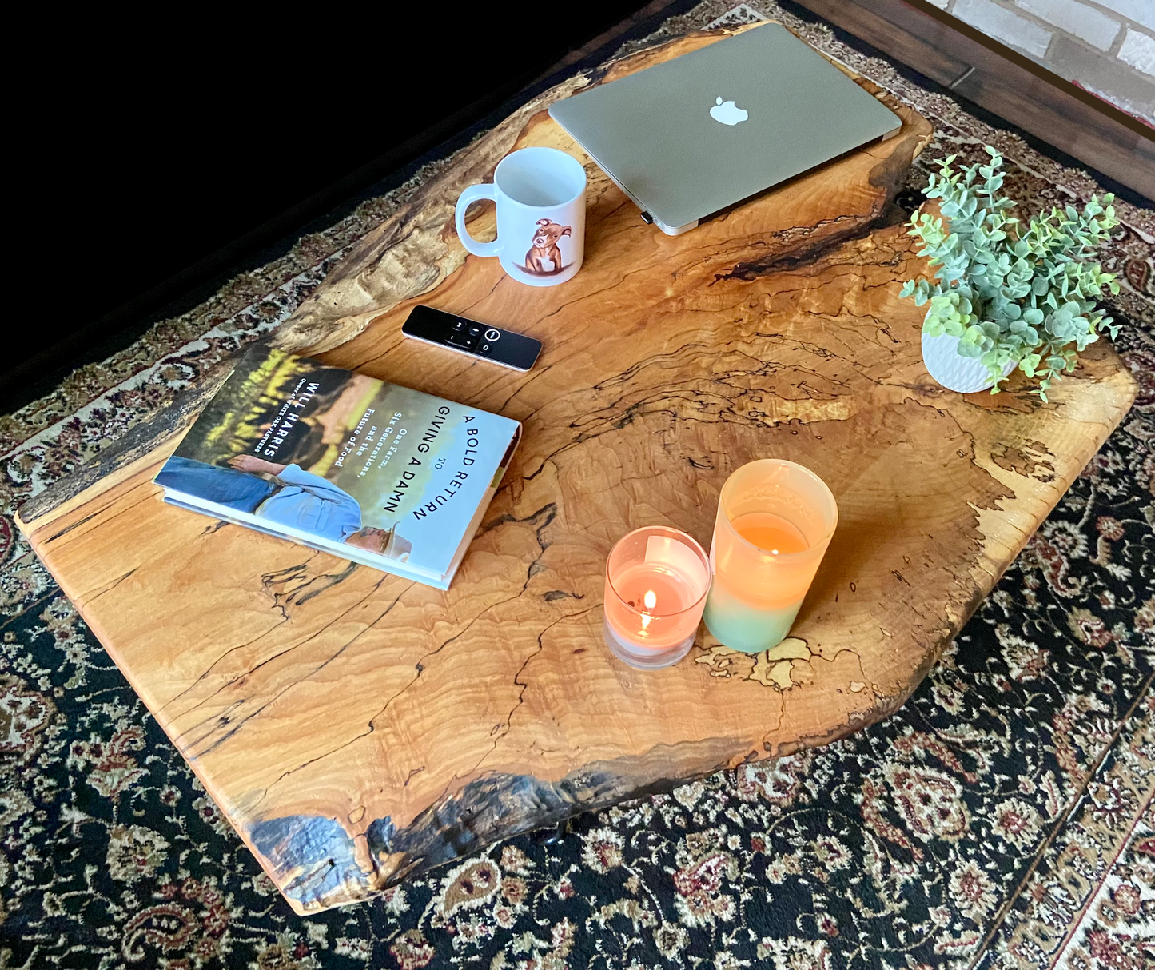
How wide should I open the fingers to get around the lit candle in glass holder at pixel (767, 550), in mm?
approx. 79 mm
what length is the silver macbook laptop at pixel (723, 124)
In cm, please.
approx. 28.3 cm
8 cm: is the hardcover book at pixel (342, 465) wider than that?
yes
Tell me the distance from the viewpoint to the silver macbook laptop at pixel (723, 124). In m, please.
approx. 1.229 m
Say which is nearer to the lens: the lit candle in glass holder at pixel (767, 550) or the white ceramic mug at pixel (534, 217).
the lit candle in glass holder
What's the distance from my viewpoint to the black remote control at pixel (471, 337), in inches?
approx. 43.9 in
